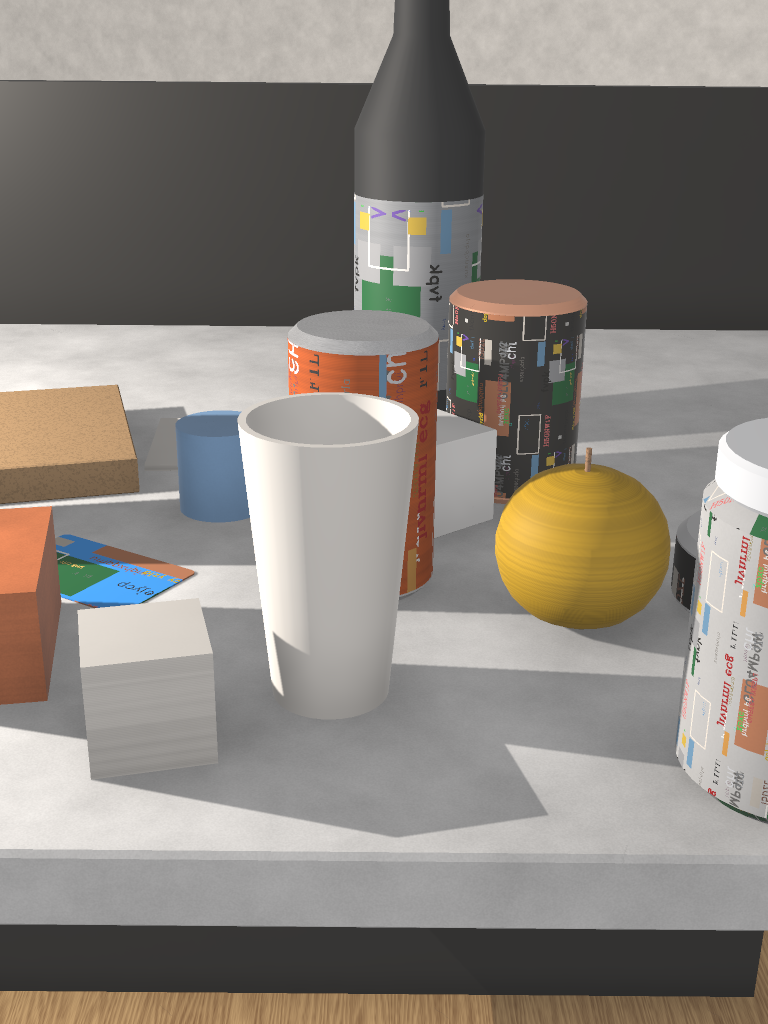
From where this photo was taken, how far away is the cube seen at (147,688)?
(A) 42 centimeters
(B) 25 centimeters
(C) 8 centimeters
(D) 14 centimeters
A

the depth at the can seen at (518,372)?
(A) 122 centimeters
(B) 64 centimeters
(C) 231 centimeters
B

For this photo, is the cylinder seen at (211,467) or the point at (314,710) closer to the camera?
(A) the cylinder seen at (211,467)
(B) the point at (314,710)
B

